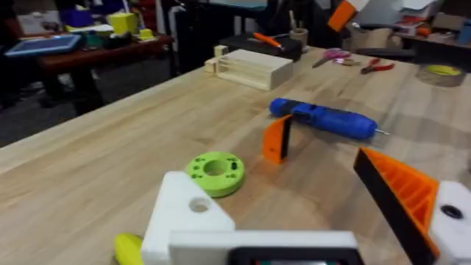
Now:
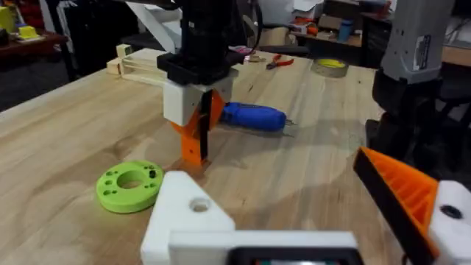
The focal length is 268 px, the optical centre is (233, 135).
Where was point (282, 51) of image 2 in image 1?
[381, 55]
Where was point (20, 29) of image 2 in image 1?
[141, 31]
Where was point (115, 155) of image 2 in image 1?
[204, 144]
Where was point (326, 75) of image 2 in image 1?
[434, 83]
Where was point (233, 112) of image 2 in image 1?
[318, 115]
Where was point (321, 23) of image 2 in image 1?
[436, 23]
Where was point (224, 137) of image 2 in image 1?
[307, 139]
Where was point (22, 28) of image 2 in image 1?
[142, 30]
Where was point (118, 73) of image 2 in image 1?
[213, 71]
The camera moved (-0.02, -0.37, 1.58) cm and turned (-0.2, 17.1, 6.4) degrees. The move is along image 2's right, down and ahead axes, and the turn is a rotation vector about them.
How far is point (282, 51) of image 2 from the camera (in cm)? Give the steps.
Same point in image 1: (381, 55)
Lens distortion: small
Corrected for the turn = (381, 55) rotated by (0.2, -17.1, -6.4) degrees = (281, 52)
Parallax in x = 281 - 282 = -1 px, too small to triangulate
Depth by eye: about 118.5 cm
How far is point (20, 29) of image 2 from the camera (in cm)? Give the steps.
Same point in image 1: (141, 31)
Lens distortion: small
Corrected for the turn = (141, 31) rotated by (0.2, -17.1, -6.4) degrees = (24, 29)
Parallax in x = 24 - 20 = 4 px, too small to triangulate
Depth by eye: about 125.4 cm
